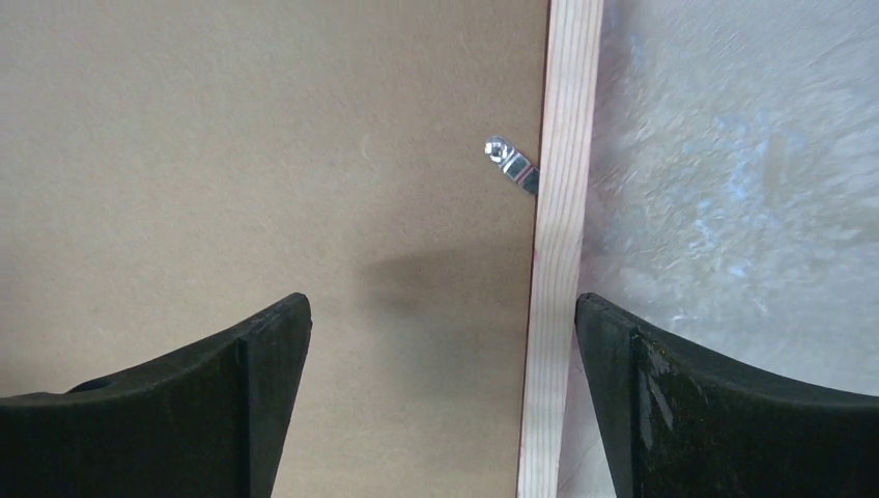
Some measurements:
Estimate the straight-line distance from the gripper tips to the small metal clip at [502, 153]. 54 millimeters
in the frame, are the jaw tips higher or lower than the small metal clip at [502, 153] lower
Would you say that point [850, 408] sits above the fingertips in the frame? no
